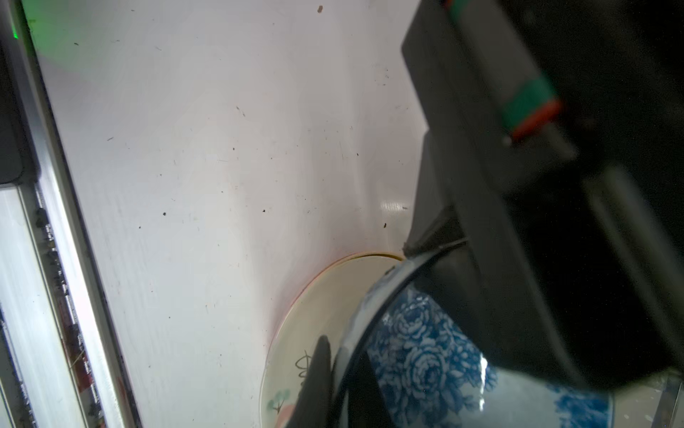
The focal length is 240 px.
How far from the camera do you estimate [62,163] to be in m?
0.162

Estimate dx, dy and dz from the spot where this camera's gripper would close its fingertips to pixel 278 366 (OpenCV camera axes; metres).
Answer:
(-0.048, 0.064, 0.094)

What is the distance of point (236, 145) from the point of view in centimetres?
21.2

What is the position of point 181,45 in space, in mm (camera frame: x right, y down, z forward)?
(-130, -126, 196)

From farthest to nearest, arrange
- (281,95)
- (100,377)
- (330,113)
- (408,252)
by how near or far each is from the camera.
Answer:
(330,113), (281,95), (100,377), (408,252)

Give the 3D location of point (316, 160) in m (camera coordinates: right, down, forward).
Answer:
(-0.025, -0.048, 0.247)

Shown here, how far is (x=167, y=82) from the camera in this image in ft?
0.625

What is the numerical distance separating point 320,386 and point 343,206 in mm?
199

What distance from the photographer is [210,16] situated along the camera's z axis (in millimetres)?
207

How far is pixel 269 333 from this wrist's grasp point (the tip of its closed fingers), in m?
0.149

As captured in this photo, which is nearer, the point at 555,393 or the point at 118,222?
the point at 555,393

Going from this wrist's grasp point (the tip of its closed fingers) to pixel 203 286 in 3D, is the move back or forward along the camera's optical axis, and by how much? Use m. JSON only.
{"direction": "forward", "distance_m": 0.102}

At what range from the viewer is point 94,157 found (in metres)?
0.169

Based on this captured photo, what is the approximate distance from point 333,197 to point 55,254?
20.8cm

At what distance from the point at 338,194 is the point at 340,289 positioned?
92mm

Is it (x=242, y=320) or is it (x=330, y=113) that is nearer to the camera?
(x=242, y=320)

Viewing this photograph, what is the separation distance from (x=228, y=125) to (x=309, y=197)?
3.69 inches

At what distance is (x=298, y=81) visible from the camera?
0.794ft

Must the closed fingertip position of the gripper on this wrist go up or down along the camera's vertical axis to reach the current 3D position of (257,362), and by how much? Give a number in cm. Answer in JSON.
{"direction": "down", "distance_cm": 7.5}

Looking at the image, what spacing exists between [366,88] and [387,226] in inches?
6.02

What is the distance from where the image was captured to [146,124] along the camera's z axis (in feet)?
0.602

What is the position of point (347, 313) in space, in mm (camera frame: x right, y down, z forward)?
(7, 92, 229)

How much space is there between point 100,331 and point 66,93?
154 millimetres

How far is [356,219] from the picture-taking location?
0.876 feet

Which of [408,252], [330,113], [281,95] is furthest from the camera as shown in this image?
[330,113]

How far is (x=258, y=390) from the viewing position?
8.33 inches

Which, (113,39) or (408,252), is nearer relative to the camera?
(408,252)
